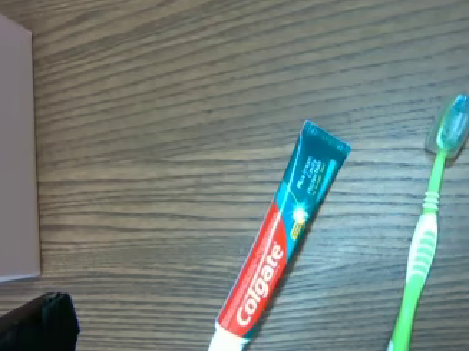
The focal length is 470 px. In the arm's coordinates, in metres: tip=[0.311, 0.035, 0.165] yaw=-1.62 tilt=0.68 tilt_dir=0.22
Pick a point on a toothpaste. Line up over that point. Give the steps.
Toothpaste: pixel (320, 152)
Spot straight below the gripper: (355, 280)
Error right in the image ≈ -0.018 m
Error up in the image ≈ 0.072 m
Image right, in the arm's axes = (cos(yaw), sin(yaw)) = (cos(-1.62), sin(-1.62)) = (-0.049, -0.999)
Image up, in the arm's axes = (-sin(yaw), cos(yaw)) = (0.999, -0.049)
Move = error right × image right + error up × image up = -0.018 × (-0.049, -0.999) + 0.072 × (0.999, -0.049) = (0.073, 0.014) m
Target = tip + move = (0.311, 0.035) + (0.073, 0.014) = (0.384, 0.049) m
Distance to move = √(0.073² + 0.014²) = 0.074 m
Already lined up (within 0.02 m)? 0.074 ≥ 0.02, so no
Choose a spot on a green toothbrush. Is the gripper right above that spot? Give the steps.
Green toothbrush: pixel (448, 133)
Spot straight below the gripper: (355, 280)
Error right in the image ≈ 0.052 m
Error up in the image ≈ 0.078 m
Image right, in the arm's axes = (cos(yaw), sin(yaw)) = (cos(-1.62), sin(-1.62)) = (-0.049, -0.999)
Image up, in the arm's axes = (-sin(yaw), cos(yaw)) = (0.999, -0.049)
Move = error right × image right + error up × image up = 0.052 × (-0.049, -0.999) + 0.078 × (0.999, -0.049) = (0.075, -0.056) m
Target = tip + move = (0.311, 0.035) + (0.075, -0.056) = (0.386, -0.021) m
Distance to move = √(0.075² + (-0.056)²) = 0.094 m
Lined up (within 0.02 m)? 0.094 ≥ 0.02, so no
